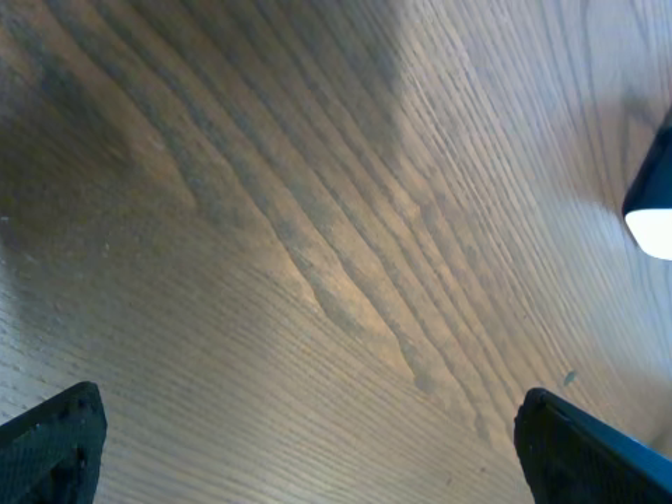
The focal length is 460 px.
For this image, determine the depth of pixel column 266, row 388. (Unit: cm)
19.5 centimetres from the camera.

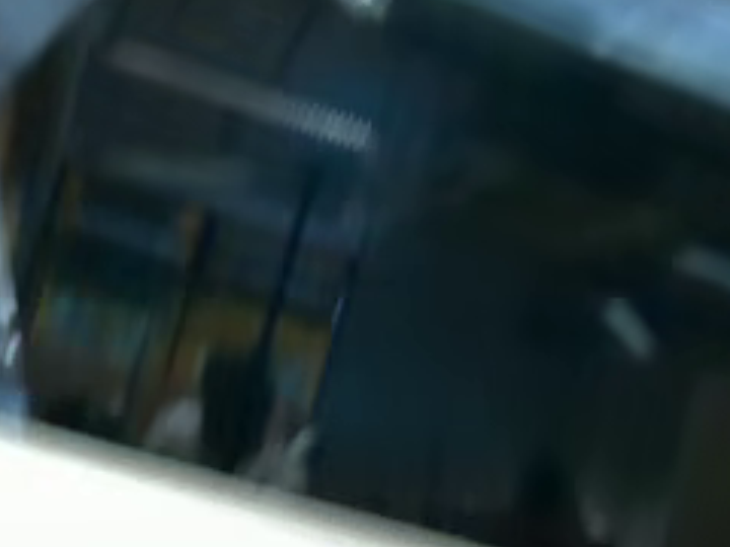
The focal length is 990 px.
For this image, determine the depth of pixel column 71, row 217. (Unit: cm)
278.7 centimetres from the camera.

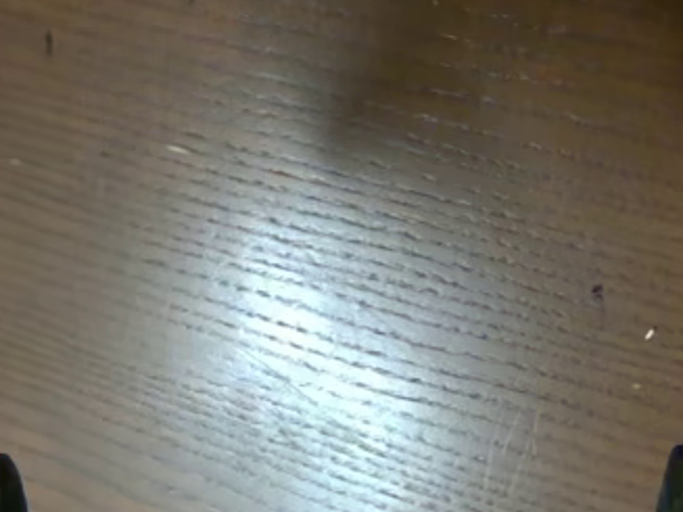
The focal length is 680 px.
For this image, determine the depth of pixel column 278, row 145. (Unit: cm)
15.0 centimetres from the camera.

